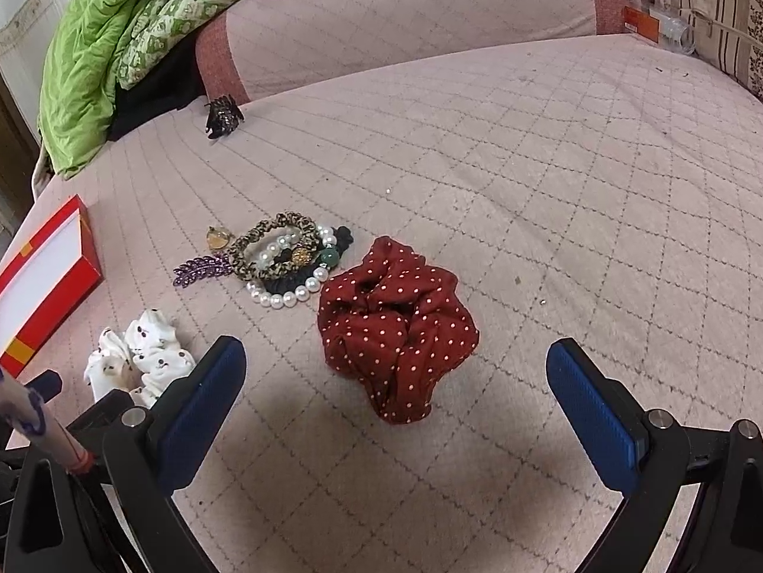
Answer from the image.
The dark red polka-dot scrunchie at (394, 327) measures 7.1 centimeters across.
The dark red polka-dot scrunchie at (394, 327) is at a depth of 16.2 centimeters.
